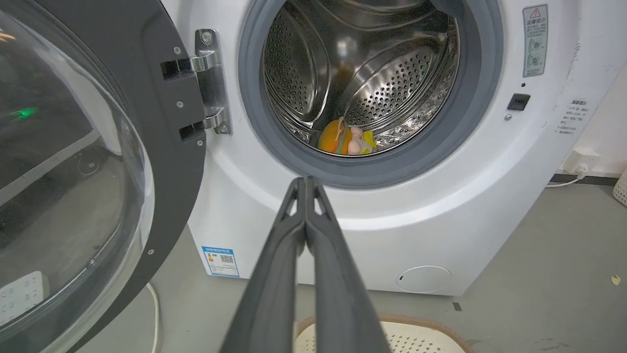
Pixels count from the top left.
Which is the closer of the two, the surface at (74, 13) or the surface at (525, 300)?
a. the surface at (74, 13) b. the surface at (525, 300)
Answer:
a.
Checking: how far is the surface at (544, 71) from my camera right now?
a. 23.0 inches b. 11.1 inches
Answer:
b.
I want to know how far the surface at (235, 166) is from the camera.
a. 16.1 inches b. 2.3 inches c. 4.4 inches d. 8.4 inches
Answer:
a.
